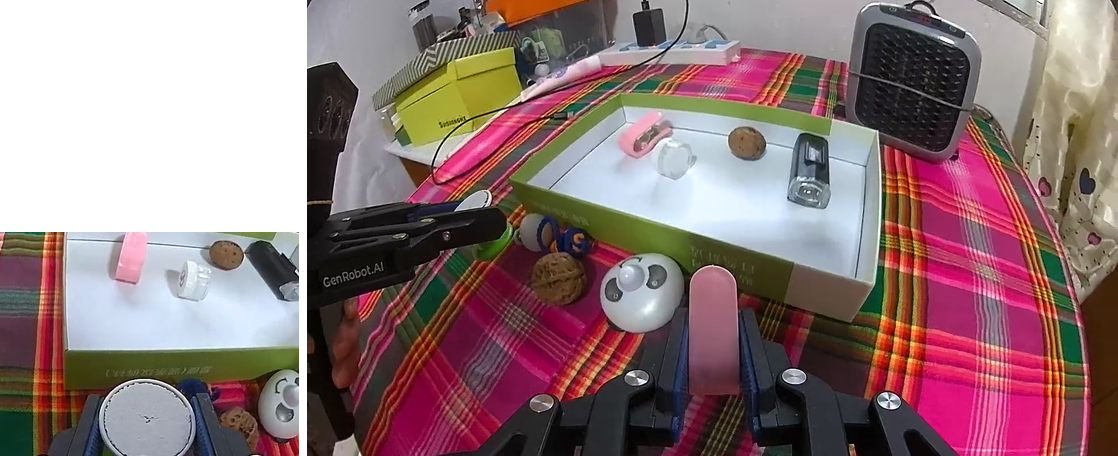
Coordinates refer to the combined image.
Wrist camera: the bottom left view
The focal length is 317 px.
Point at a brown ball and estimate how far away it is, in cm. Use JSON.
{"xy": [226, 254], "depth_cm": 25.9}
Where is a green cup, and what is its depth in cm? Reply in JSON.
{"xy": [145, 438], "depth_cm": 10.0}
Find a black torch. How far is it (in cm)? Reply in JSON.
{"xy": [277, 271], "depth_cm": 26.5}
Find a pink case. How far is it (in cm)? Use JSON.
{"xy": [131, 256], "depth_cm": 22.3}
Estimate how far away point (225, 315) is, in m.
0.235
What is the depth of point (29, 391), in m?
0.163
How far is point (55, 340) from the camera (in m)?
0.188
